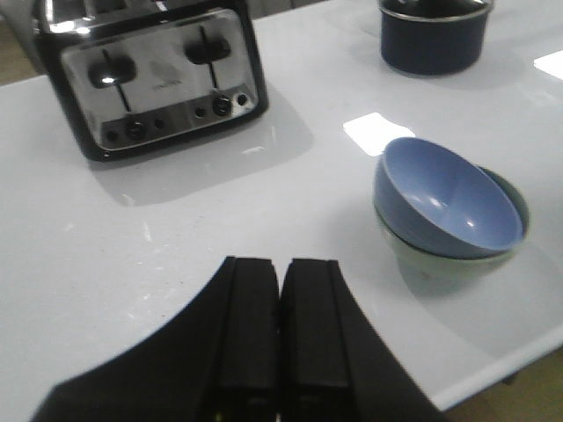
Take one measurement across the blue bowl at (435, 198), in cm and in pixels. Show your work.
Actual size ≈ 12.7 cm
Opposite edges: (377, 171), (519, 242)
Size in pixels = √((519 − 377)² + (242 − 171)²) = 159 px
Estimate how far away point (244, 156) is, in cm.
57.2
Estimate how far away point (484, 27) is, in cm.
65.5
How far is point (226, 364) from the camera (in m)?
0.075
